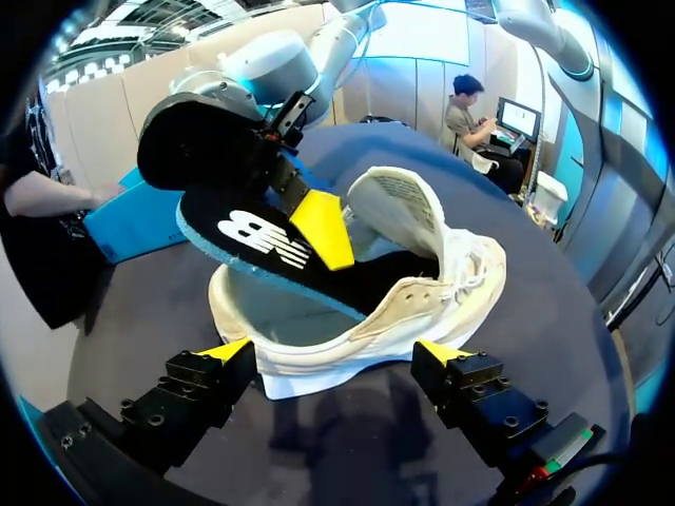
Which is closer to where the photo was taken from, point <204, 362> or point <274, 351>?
Between point <204, 362> and point <274, 351>, the one that comes first in depth is point <204, 362>.
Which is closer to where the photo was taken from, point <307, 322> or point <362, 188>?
Between point <307, 322> and point <362, 188>, the one that comes first in depth is point <362, 188>.
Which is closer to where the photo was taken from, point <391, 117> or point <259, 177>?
Between point <391, 117> and point <259, 177>, the one that comes first in depth is point <259, 177>.
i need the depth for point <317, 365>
Point <317, 365> is at a depth of 0.125 m.
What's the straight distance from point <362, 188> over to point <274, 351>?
The 3D distance between point <362, 188> and point <274, 351> comes to 0.111 m.
